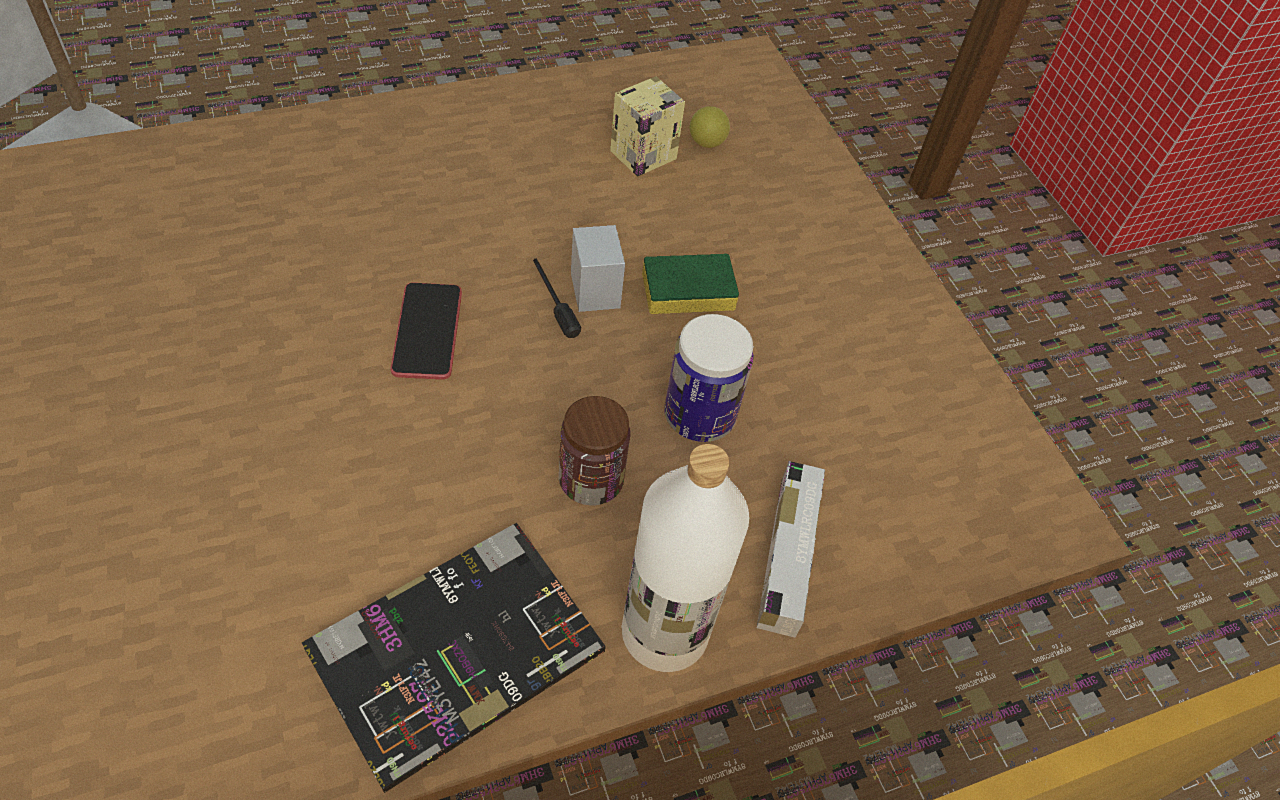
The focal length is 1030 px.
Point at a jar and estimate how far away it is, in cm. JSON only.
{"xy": [593, 450], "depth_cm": 102.0}
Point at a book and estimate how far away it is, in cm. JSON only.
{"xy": [451, 653], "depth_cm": 98.1}
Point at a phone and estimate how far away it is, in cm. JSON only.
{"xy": [427, 331], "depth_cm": 121.7}
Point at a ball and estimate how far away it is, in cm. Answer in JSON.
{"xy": [709, 127], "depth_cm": 142.6}
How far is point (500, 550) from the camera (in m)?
1.050
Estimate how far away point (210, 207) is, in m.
1.317
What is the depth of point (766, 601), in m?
1.013
